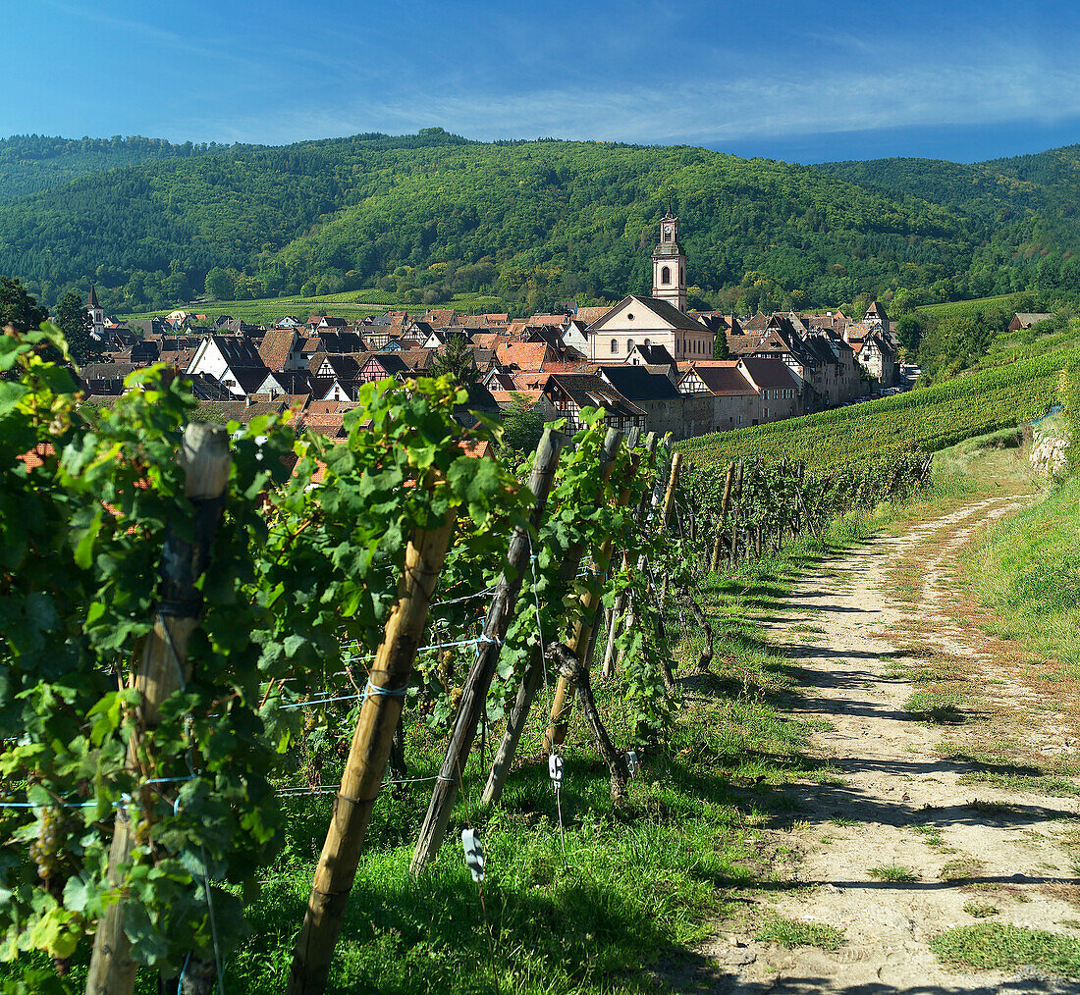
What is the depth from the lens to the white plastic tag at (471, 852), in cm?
347.9
